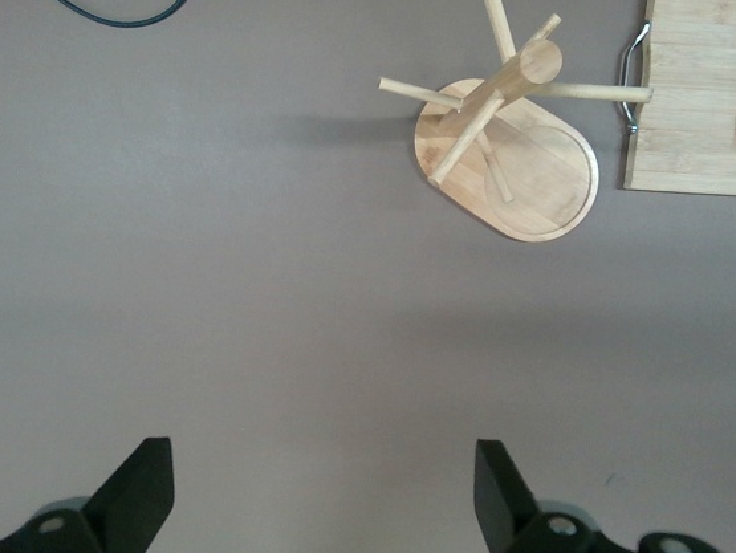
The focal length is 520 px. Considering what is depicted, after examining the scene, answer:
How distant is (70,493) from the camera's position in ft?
2.06

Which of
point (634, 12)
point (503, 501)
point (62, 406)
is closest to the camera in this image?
point (503, 501)

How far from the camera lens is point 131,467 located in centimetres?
12.9

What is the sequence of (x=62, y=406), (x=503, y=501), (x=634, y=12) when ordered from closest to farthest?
(x=503, y=501), (x=634, y=12), (x=62, y=406)

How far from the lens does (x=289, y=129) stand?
56.9cm

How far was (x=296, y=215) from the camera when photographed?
58.4 centimetres

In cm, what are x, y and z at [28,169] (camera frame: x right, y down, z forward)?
(-38.4, -12.2, 56.7)

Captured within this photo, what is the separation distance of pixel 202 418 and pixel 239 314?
13.8cm

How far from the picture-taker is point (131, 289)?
0.59m

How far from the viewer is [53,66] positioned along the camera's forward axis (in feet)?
1.81

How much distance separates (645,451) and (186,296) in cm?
59.0

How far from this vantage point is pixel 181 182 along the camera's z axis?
1.884 feet

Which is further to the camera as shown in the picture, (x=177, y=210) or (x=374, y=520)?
(x=374, y=520)

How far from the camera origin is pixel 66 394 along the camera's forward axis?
0.61m

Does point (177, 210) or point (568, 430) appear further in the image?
point (568, 430)

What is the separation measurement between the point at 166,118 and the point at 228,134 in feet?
0.23

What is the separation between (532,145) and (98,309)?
0.53 meters

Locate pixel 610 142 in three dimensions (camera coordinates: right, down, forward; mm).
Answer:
(273, -151, 582)

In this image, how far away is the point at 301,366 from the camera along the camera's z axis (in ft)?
2.01

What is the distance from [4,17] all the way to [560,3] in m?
0.60

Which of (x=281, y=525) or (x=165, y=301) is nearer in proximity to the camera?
(x=165, y=301)

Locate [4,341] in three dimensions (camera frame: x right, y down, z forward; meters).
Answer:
(-0.433, 0.077, 0.596)

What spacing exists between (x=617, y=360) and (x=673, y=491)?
0.19 m
